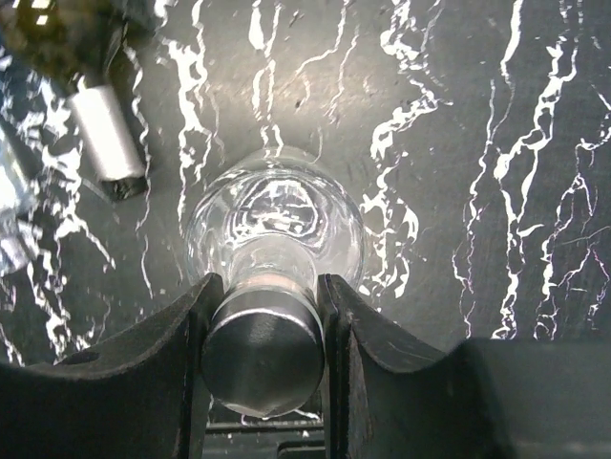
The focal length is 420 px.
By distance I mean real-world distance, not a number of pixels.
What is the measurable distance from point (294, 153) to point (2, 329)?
0.933 ft

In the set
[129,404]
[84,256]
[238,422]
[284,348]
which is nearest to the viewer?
[129,404]

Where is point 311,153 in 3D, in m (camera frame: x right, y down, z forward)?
(0.004, -0.060, 0.330)

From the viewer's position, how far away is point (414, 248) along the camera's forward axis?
14.13 inches

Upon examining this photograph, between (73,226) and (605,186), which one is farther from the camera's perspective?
(605,186)

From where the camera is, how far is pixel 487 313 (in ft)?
1.258

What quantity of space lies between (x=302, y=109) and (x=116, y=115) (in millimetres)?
134

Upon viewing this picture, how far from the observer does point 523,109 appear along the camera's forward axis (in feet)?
1.115

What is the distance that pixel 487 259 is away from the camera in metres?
0.370

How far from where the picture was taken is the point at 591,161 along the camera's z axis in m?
0.357

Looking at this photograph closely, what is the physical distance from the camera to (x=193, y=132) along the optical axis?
1.034ft

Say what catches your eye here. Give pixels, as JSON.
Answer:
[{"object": "bottle", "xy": [275, 225]}]

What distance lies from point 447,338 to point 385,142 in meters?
0.190

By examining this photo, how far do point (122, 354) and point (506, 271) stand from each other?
1.209ft

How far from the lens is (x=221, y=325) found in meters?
0.108

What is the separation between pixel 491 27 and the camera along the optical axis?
0.321 meters

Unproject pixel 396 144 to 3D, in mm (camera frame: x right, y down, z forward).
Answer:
(73, -68, 335)

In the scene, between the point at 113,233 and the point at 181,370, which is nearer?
the point at 181,370
